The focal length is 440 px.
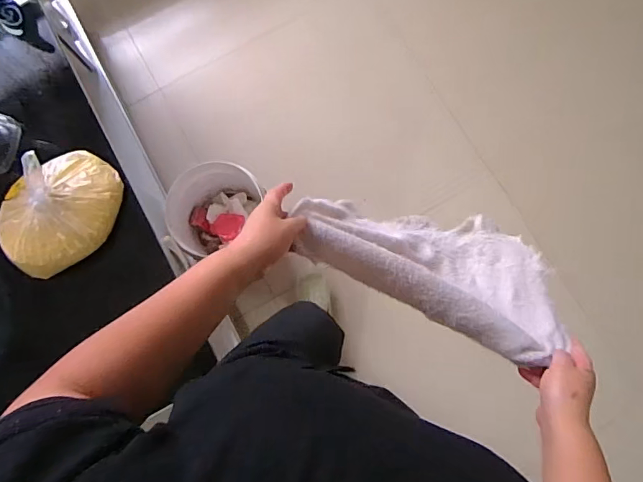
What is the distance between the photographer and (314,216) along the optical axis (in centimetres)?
54.7

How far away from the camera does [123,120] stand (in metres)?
1.364

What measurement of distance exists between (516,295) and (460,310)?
0.503 feet

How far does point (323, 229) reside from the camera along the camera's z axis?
53.7 cm

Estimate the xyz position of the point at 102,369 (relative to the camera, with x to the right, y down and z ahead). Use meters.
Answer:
(-0.179, 0.106, 0.363)

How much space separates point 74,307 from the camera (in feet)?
3.158

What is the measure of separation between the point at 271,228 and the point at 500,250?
16.29 inches

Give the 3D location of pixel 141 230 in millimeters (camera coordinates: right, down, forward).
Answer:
(-397, -24, 980)

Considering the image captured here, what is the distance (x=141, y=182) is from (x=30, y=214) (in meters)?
0.522

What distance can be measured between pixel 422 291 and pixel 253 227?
0.232 meters

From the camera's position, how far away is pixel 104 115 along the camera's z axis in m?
1.326

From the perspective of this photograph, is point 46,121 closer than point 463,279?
No

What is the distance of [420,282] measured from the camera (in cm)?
56.1

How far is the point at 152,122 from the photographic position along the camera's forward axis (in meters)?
1.554

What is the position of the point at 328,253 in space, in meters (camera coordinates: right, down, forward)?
(0.009, 0.015, 0.542)

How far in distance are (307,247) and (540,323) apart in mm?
340

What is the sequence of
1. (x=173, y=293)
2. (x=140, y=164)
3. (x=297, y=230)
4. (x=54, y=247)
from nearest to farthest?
(x=173, y=293), (x=297, y=230), (x=54, y=247), (x=140, y=164)

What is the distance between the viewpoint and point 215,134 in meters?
1.624

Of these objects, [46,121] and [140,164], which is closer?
[46,121]

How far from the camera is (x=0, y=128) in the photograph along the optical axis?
963 mm

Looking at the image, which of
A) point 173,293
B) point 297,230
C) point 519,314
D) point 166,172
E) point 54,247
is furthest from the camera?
point 166,172

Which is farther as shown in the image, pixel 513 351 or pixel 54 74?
pixel 54 74

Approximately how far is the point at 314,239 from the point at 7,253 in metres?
0.722
